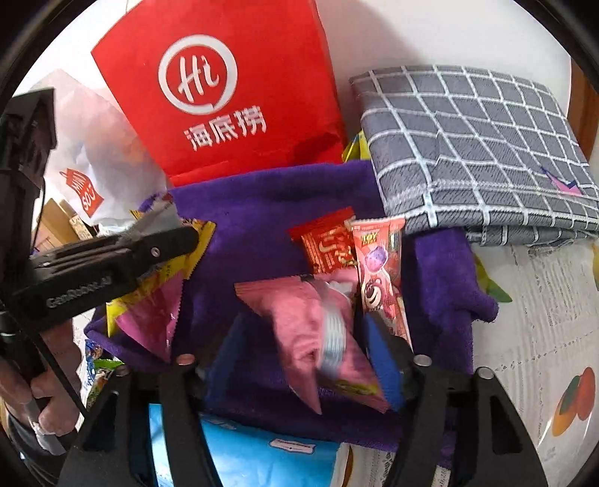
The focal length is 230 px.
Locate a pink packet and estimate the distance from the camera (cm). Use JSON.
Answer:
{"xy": [300, 318], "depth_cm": 10.5}

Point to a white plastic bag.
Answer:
(97,157)

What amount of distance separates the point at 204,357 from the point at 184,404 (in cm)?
2.4

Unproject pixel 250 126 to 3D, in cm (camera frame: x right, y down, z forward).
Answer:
(-5.1, -12.2, 19.1)

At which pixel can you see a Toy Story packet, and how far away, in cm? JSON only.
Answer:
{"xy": [382, 276], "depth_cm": 12.3}

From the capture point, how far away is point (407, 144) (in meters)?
0.158

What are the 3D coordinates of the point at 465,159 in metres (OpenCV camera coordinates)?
(0.131, -0.077, 0.142)

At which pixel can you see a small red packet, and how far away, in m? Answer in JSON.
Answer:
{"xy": [329, 243], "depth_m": 0.166}

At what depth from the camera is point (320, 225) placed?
0.179 meters

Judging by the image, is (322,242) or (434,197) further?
(322,242)

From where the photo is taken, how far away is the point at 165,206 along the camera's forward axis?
0.387 feet

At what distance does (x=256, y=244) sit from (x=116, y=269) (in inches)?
5.60

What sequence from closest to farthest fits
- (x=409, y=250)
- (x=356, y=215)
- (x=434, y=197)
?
(x=434, y=197)
(x=409, y=250)
(x=356, y=215)

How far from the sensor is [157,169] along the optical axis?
26.5cm

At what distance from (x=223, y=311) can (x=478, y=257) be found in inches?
8.42

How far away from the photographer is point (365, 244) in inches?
5.58

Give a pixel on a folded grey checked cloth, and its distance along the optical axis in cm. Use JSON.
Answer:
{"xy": [472, 150], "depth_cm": 14.6}

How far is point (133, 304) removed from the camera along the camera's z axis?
0.148 meters

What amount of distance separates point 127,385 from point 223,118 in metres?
0.221

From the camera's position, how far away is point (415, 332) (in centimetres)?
12.5

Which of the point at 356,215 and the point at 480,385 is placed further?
the point at 356,215

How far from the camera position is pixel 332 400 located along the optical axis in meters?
0.119

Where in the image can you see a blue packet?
(254, 457)
